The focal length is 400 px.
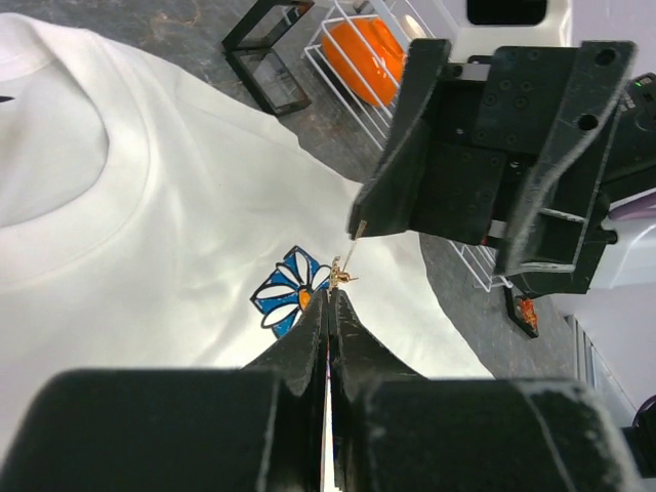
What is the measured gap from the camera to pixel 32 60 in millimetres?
222

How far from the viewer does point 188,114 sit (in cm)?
27.9

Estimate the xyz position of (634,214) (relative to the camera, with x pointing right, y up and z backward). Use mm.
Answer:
(221, 24, -291)

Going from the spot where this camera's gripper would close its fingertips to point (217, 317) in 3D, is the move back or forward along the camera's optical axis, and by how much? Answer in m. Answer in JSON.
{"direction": "forward", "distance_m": 0.093}

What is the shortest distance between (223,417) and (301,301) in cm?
26.4

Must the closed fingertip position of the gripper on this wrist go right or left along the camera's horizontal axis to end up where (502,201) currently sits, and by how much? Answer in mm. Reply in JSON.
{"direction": "right", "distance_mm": 91}

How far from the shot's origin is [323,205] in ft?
1.150

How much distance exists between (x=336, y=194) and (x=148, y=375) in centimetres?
33.5

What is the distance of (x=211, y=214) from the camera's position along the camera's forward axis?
0.264 meters

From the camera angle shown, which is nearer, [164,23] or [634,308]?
[164,23]

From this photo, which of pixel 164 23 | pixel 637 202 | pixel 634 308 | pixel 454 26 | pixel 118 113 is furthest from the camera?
pixel 634 308

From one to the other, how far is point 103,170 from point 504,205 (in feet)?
0.740

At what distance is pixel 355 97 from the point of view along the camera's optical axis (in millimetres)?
495

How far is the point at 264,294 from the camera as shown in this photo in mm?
272

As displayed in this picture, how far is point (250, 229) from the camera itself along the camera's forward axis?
286 mm

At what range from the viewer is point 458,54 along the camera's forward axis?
0.222 m

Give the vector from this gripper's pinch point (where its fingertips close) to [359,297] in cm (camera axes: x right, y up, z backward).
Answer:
(2.3, -2.4, -19.6)

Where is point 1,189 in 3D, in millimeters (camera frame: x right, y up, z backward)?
(-158, 28, -189)

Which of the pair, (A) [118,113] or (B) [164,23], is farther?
(B) [164,23]

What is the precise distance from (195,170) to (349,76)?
269 millimetres

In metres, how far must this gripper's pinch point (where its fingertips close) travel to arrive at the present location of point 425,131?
0.101

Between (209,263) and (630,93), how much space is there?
26.9cm

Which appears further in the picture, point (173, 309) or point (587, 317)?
point (587, 317)

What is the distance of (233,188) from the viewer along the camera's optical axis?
0.946ft

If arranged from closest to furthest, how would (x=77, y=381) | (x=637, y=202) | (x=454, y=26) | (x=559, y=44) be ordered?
(x=77, y=381) → (x=559, y=44) → (x=637, y=202) → (x=454, y=26)

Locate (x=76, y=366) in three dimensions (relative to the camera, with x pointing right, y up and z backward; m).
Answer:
(-0.117, -0.054, -0.180)

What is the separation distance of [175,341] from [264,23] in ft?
1.040
